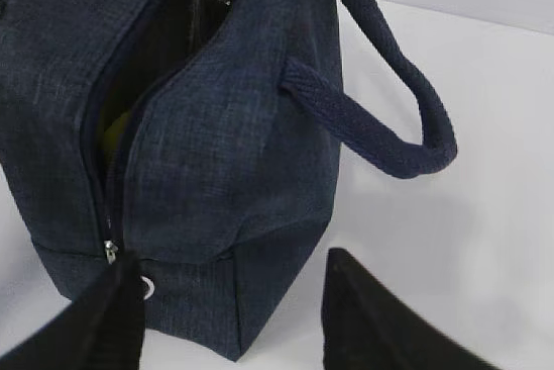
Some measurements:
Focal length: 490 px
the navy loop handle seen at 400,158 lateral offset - Right: 3 in.
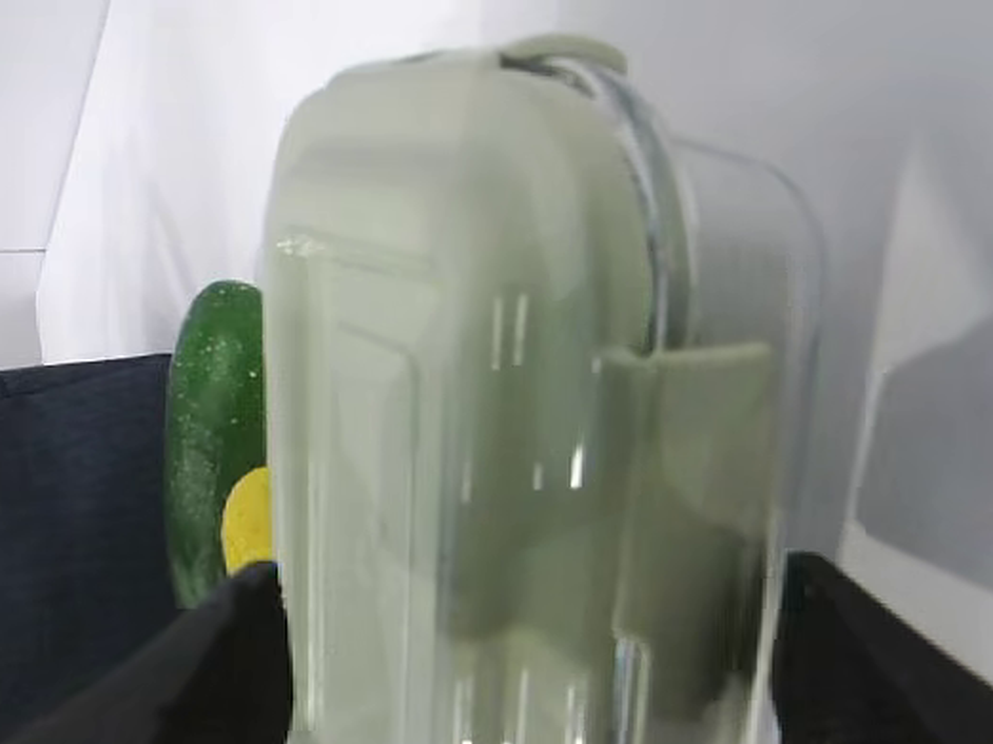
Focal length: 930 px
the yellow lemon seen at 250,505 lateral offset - Left: 3 in.
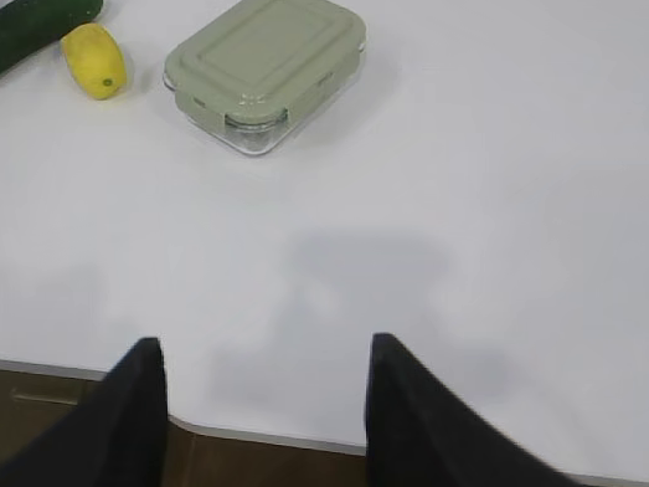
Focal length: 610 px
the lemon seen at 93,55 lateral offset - Left: 5 in.
